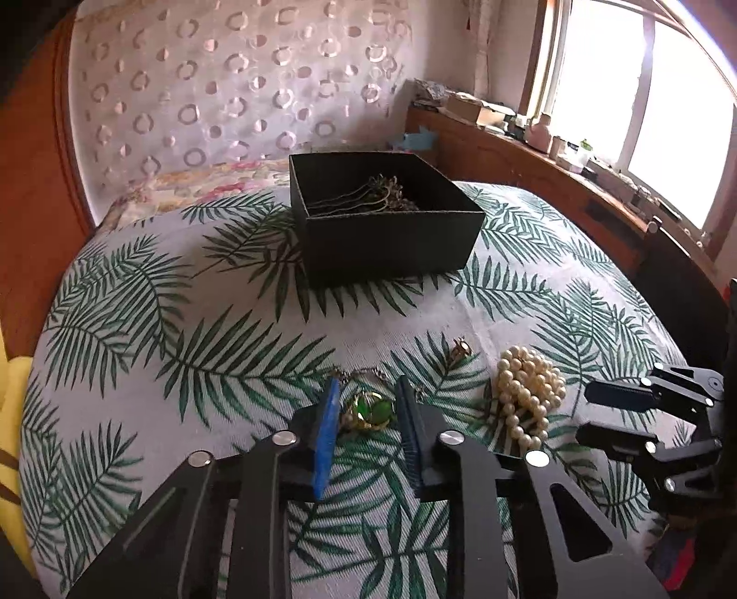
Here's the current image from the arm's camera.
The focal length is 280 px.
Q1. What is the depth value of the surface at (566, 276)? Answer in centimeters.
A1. 24.9cm, roughly.

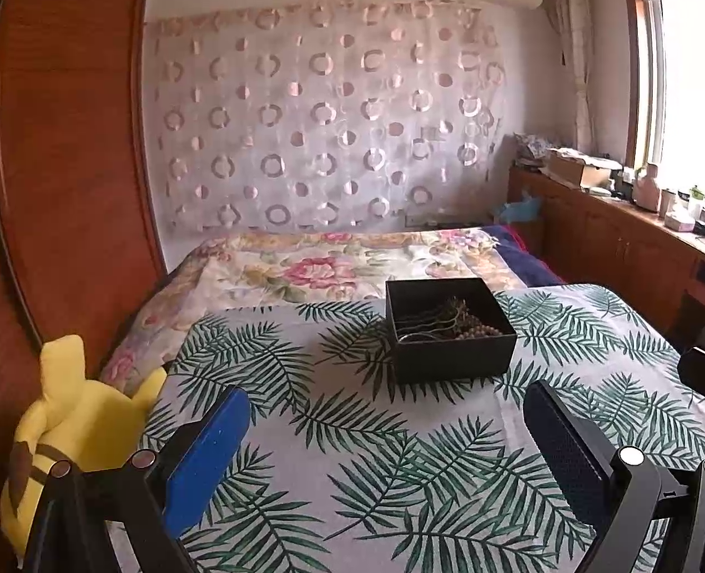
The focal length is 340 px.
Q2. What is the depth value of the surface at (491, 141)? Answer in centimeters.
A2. 201.7cm, roughly.

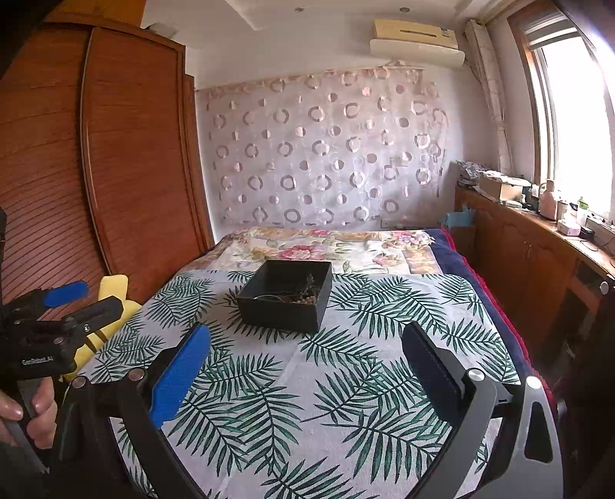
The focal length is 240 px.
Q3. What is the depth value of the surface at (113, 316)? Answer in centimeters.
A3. 12.7cm, roughly.

